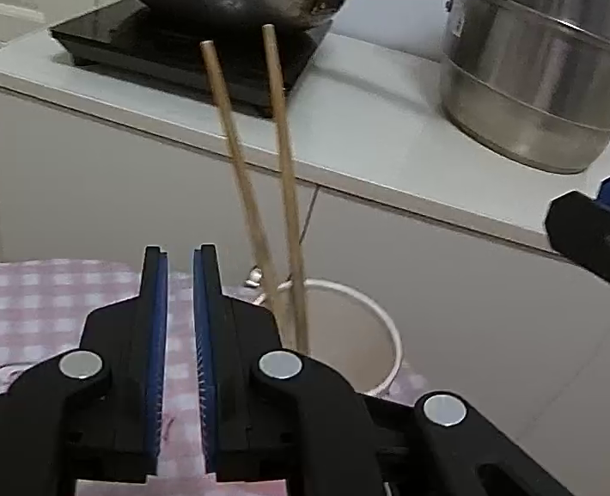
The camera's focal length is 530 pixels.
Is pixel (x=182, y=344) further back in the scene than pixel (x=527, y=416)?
no

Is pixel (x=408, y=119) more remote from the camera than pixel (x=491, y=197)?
yes

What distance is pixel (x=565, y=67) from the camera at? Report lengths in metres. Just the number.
0.514

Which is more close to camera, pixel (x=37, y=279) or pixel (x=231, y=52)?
pixel (x=37, y=279)

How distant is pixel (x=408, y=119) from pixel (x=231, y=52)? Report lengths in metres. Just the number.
0.225

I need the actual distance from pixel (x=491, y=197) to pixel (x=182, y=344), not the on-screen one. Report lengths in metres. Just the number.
0.324

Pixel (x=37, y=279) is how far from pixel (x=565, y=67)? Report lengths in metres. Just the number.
0.555

